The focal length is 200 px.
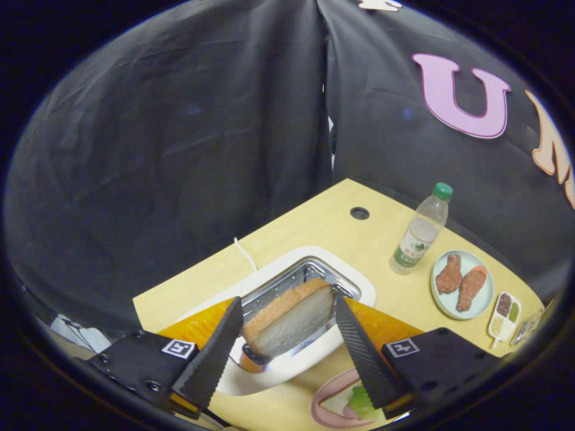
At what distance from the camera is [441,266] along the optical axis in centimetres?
32.2

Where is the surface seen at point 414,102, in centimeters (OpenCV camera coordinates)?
(37.5, -40.0, 40.0)

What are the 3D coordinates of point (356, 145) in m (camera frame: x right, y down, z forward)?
(0.244, -0.294, 0.637)

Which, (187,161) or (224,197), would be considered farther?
(224,197)

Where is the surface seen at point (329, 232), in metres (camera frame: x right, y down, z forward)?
(0.101, 0.047, 0.463)

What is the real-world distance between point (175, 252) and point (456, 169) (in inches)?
37.45

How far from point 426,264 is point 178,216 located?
68.9cm

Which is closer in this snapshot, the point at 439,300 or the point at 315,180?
the point at 439,300

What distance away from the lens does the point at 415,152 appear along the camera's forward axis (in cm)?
49.2

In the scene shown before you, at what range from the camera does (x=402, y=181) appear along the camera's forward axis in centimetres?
57.1

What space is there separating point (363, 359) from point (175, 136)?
58.6 centimetres

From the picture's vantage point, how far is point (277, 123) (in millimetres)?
574

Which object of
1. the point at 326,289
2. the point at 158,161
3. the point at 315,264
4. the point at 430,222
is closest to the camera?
the point at 326,289

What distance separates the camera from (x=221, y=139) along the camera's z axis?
0.50m

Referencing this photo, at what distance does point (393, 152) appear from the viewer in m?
0.55

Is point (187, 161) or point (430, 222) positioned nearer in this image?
point (430, 222)

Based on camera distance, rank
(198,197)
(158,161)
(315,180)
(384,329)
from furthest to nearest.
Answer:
(315,180)
(198,197)
(158,161)
(384,329)

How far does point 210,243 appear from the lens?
65.1 cm

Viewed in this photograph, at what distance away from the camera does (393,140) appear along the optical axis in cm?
52.9

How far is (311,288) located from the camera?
0.434ft

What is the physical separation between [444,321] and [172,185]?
0.76 metres

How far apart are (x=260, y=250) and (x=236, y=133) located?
1.258ft

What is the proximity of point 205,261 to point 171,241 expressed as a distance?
0.24 m
